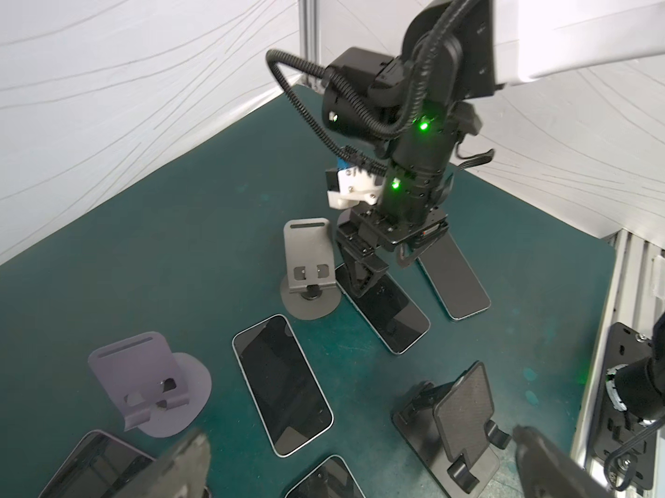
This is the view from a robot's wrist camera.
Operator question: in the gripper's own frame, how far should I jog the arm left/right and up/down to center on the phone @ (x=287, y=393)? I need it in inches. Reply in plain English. The gripper should go 3.5 inches left and 7.9 inches down.
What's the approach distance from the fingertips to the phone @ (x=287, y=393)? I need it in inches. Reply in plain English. Around 8.2 inches to go.
